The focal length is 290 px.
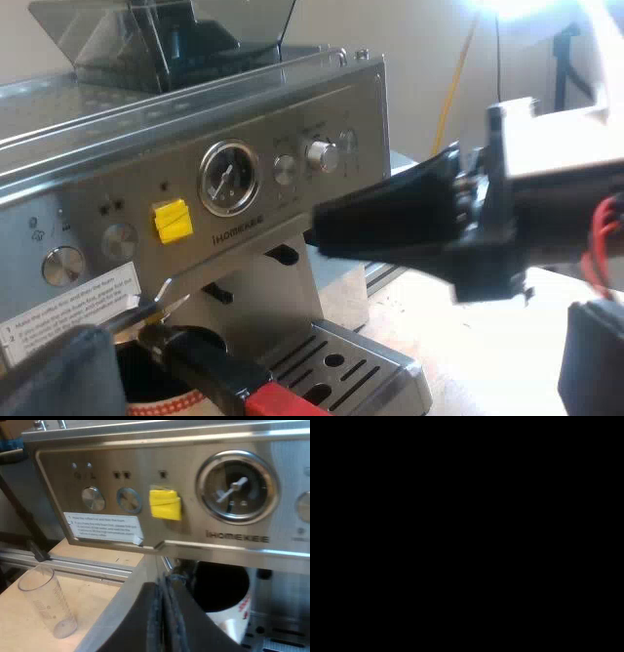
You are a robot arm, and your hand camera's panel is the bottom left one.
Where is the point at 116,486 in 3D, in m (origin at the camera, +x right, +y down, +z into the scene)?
(-0.029, -0.037, 0.201)

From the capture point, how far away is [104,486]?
0.675 ft

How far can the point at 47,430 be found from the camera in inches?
8.04

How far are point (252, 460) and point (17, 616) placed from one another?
524 mm

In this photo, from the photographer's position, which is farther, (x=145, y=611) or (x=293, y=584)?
(x=293, y=584)

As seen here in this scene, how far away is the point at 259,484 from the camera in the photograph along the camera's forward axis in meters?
0.161

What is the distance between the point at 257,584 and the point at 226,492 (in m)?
0.208

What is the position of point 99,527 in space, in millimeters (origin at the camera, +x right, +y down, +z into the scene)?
(-47, -10, 230)

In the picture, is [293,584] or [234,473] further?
[293,584]

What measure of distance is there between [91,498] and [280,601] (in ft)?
0.839

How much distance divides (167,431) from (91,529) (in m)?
0.103

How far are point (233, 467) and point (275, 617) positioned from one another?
264 mm

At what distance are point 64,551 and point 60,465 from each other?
0.521 m

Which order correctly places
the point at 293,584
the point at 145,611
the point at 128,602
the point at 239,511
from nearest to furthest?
1. the point at 145,611
2. the point at 239,511
3. the point at 293,584
4. the point at 128,602

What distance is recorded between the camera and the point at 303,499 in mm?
156

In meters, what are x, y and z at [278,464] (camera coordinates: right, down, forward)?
(0.060, -0.039, 0.151)

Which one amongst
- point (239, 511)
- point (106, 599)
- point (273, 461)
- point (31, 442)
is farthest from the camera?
point (106, 599)

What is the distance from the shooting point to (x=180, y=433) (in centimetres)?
16.5

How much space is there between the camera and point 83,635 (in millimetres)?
477

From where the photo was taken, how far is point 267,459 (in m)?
0.152

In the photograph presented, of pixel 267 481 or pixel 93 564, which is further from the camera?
pixel 93 564

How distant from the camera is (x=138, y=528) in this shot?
0.699ft

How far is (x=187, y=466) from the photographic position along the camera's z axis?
0.565 ft
